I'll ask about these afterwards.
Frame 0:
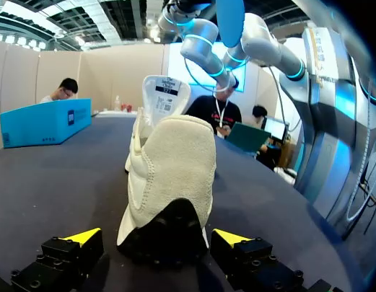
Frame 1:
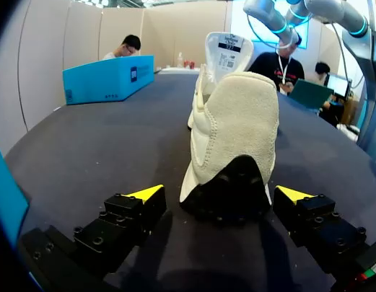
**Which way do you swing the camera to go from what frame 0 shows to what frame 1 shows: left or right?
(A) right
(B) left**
(B)

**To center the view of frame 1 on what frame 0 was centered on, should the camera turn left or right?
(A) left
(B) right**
(B)

